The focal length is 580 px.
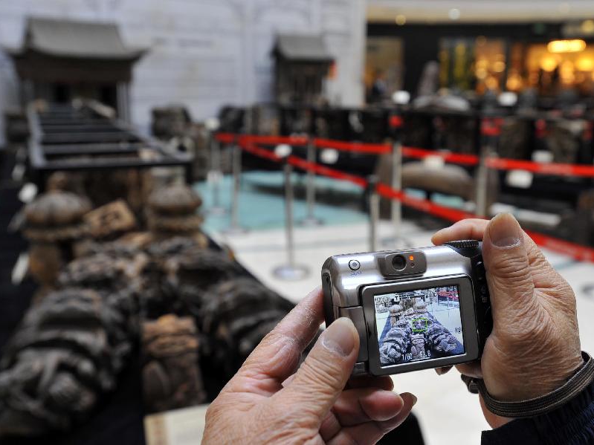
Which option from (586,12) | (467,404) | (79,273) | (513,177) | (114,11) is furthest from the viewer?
(586,12)

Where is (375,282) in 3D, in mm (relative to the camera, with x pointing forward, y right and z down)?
(760, 103, 80)

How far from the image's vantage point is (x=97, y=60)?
10.5 metres

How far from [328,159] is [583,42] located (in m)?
16.2

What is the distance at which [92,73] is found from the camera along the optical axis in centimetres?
1054

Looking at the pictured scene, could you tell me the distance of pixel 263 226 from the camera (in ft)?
23.6

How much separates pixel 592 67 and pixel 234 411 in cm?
2373

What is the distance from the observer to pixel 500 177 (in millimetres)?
7113

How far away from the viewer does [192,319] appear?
2.66 meters

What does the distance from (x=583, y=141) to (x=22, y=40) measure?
31.8 feet

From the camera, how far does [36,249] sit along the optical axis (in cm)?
377

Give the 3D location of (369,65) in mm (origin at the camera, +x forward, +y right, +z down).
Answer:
(21737, 2733, -5969)

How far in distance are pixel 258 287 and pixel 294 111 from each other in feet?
24.6

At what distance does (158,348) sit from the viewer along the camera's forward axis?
7.86ft

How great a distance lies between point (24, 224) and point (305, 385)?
4620mm

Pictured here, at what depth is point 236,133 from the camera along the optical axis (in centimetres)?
942

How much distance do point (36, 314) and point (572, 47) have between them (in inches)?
875

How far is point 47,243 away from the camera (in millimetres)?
3759

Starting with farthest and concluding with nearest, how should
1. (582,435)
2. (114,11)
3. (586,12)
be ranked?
(586,12), (114,11), (582,435)

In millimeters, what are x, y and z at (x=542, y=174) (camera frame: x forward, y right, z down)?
(6406, 2753, -534)

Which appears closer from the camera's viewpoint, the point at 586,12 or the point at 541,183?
the point at 541,183

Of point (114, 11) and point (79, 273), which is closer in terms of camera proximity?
point (79, 273)

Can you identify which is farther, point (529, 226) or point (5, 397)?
point (529, 226)
